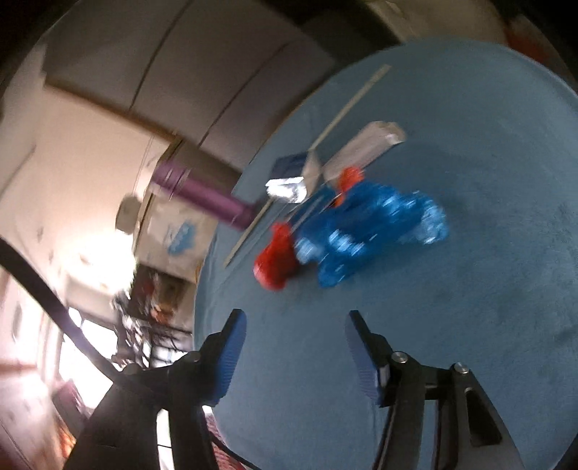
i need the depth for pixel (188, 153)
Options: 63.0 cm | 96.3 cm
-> 96.3 cm
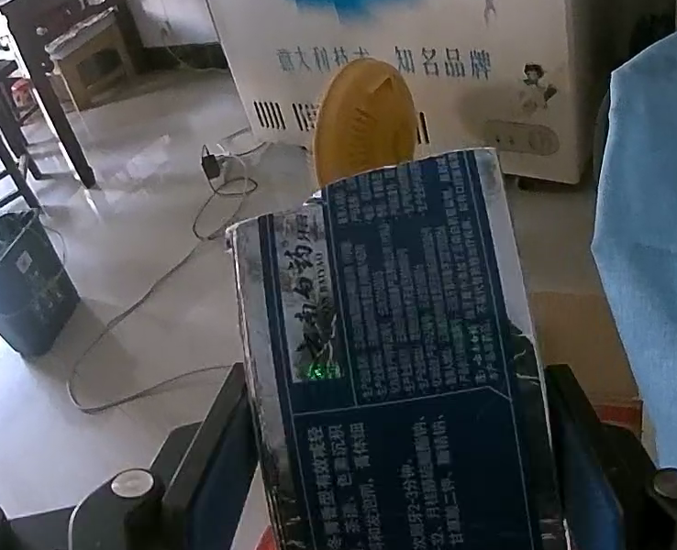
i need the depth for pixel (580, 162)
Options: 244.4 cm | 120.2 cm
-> 120.2 cm
